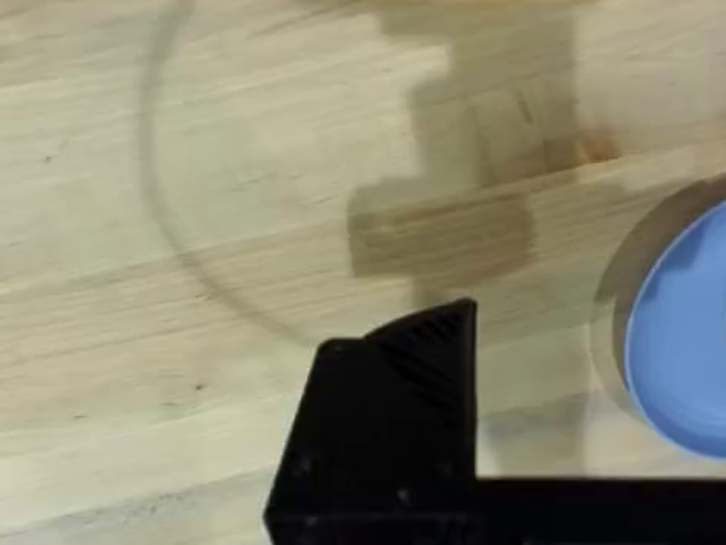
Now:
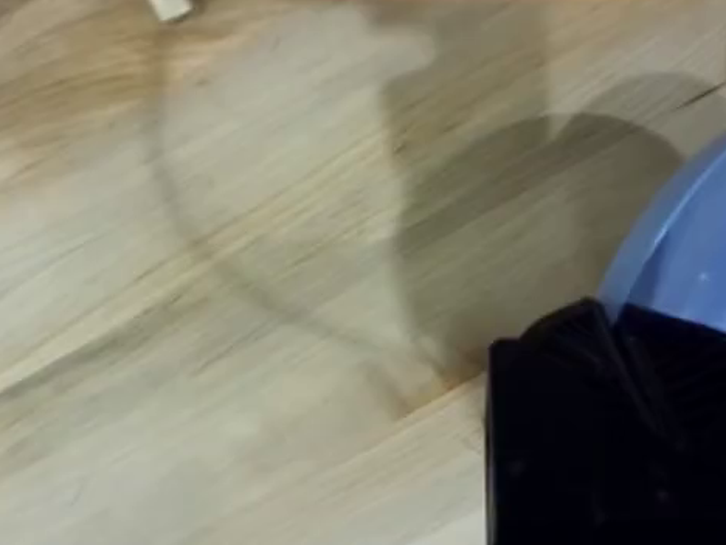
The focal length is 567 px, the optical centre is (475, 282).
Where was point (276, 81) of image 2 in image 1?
out of view
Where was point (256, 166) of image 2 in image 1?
out of view
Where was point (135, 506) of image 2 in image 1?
[89, 223]
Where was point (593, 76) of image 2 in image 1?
out of view
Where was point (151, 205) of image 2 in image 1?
out of view
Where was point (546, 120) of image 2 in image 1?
out of view
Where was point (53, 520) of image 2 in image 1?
out of view
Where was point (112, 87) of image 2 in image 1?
out of view
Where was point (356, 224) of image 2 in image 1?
out of view
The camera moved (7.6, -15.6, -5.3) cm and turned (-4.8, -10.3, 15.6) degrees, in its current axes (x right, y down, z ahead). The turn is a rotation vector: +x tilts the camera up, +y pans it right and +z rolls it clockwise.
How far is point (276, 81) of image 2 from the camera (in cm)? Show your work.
Same point in image 1: out of view, so can't triangulate
Depth ≈ 27.9 cm
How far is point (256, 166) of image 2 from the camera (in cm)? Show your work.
Same point in image 1: out of view, so can't triangulate
Depth ≈ 29.5 cm
